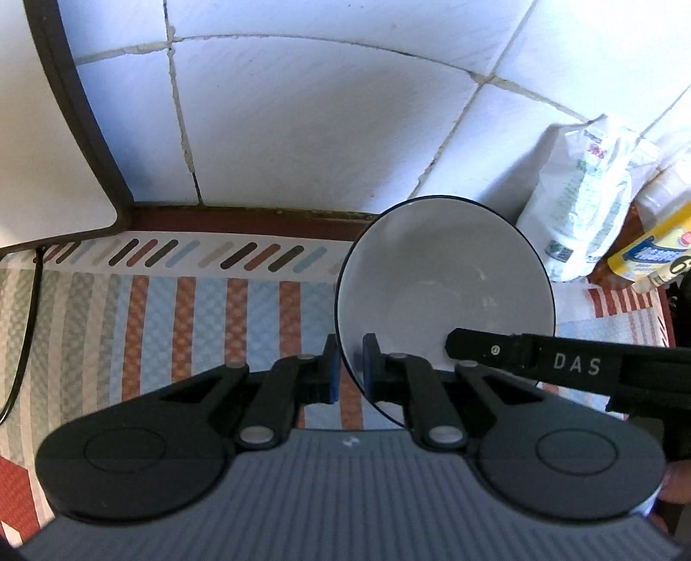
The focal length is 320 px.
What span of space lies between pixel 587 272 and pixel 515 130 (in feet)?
0.482

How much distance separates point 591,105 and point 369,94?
0.462 ft

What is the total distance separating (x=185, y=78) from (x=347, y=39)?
0.084 meters

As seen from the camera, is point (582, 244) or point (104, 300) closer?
point (104, 300)

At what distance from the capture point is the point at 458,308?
0.170 meters

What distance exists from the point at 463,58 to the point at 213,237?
17.0cm

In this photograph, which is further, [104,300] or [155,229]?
[155,229]

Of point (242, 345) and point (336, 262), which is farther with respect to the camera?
point (336, 262)

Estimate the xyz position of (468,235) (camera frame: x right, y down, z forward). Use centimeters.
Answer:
(6.4, -2.3, 16.4)

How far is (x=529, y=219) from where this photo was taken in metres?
0.206

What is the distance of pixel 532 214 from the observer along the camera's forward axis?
20.2 centimetres

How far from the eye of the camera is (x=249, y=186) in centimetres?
19.8

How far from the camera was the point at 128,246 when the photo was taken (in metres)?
0.163

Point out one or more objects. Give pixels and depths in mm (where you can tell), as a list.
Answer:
- white bowl [445, 281]: 172 mm
- striped cloth [194, 327]: 157 mm
- white appliance [43, 129]

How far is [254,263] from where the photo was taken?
0.179 meters

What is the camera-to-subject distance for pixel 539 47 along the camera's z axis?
11.0cm

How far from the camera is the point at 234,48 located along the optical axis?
11.6 cm

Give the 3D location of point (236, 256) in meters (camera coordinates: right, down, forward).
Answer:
(-0.065, -0.012, 0.178)
